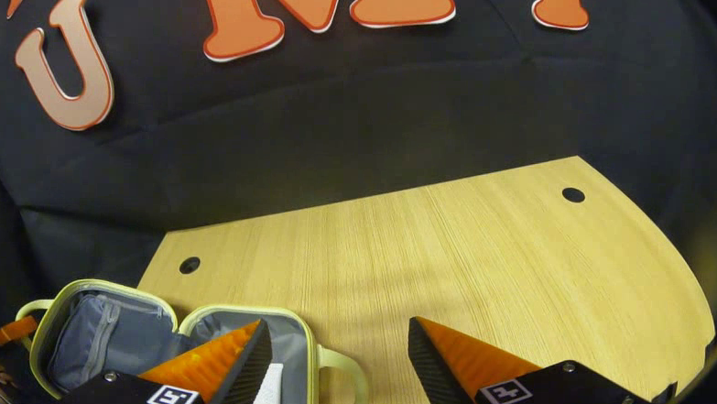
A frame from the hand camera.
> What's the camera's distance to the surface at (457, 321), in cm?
38.6 centimetres
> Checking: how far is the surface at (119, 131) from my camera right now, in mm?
389 millimetres
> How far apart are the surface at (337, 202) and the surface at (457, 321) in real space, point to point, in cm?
37.1 centimetres
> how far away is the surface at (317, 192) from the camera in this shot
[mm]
600 millimetres
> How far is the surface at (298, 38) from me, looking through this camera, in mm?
350 millimetres
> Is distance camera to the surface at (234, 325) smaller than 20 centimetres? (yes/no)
No
